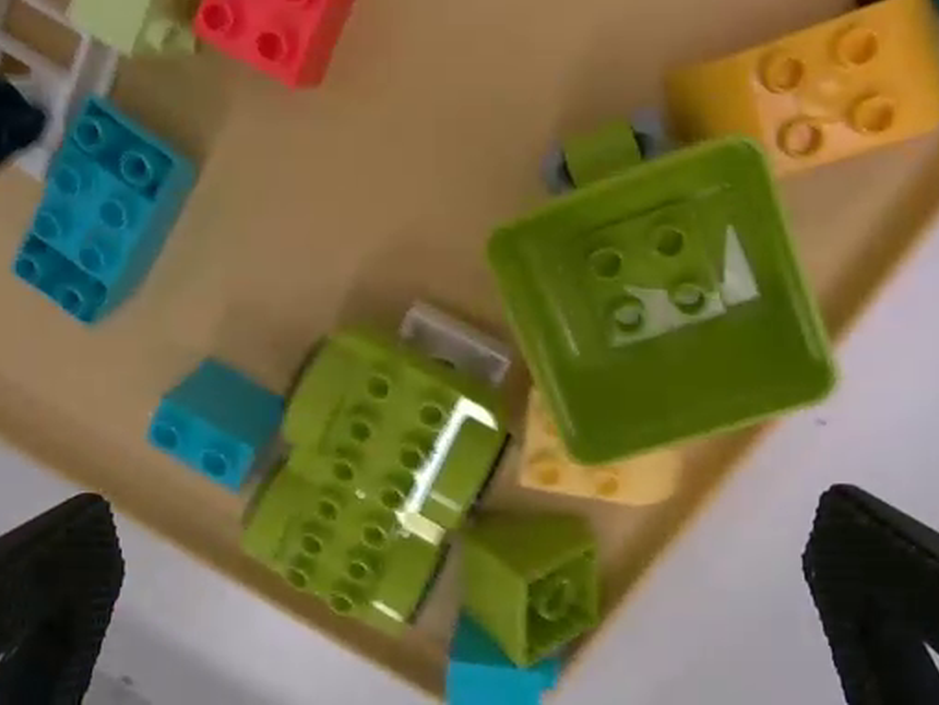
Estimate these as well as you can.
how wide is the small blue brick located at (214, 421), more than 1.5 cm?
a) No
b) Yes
b)
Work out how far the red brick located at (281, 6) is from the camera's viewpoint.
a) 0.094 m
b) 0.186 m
b)
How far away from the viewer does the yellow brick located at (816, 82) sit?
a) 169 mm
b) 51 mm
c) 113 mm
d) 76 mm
a)
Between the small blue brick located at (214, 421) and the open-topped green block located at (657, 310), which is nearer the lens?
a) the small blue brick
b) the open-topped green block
b)
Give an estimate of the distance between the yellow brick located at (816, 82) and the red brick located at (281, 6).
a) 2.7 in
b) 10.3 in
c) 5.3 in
c)
